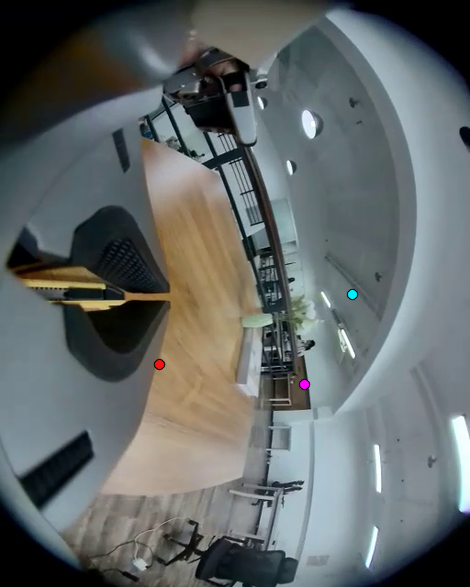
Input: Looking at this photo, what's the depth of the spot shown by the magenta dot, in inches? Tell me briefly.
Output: Its depth is about 190.8 inches.
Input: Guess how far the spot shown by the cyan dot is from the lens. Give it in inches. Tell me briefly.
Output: Looks like 169.0 inches.
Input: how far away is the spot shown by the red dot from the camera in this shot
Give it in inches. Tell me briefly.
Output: Roughly 7.8 inches.
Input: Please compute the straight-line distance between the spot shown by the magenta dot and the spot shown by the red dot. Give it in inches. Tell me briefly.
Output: Around 258.5 inches.
